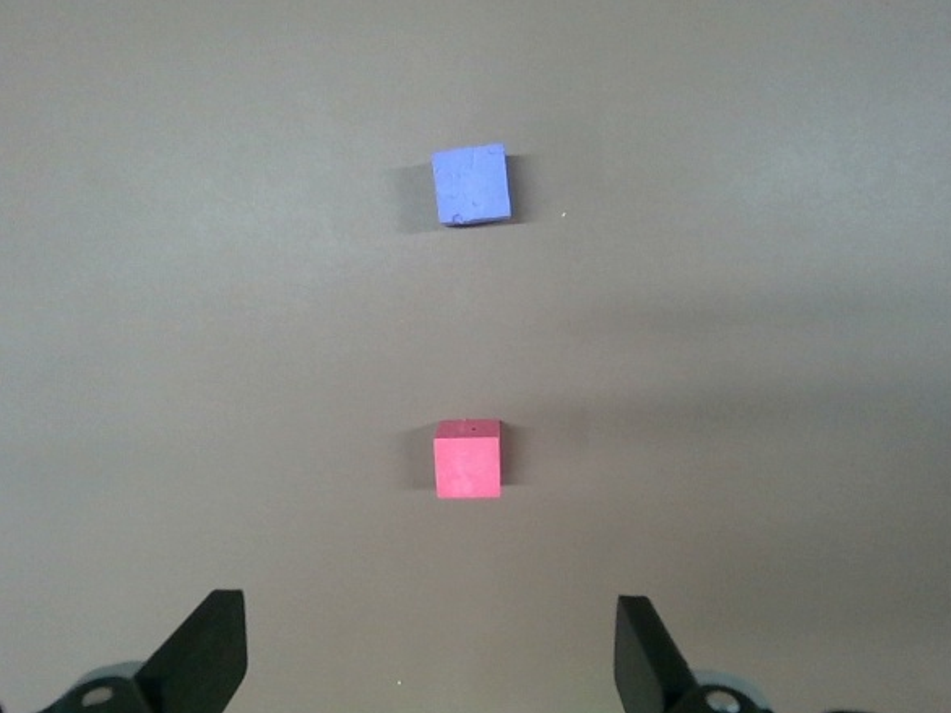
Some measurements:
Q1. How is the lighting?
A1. The lighting is soft and somewhat dim, with faint shadows on both sides of the objects.

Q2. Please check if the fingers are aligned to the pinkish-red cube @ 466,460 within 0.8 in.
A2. no

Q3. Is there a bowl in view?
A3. No, there isn't.

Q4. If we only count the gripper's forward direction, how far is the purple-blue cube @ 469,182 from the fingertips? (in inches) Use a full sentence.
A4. In the pointing direction, the distance still to close between the jaws and the purple-blue cube @ 469,182 is 15.0 in.

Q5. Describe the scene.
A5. Two small cubes, one blue and one pink, rest on a plain grey-beige surface, with the blue one above the pink one in the view. Two dark gripper fingers reach in from the bottom edge, one on each side.

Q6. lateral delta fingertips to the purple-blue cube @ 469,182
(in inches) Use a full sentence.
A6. The horizontal offset in the image from the tool tip to the purple-blue cube @ 469,182 is 0.3 in to the right.

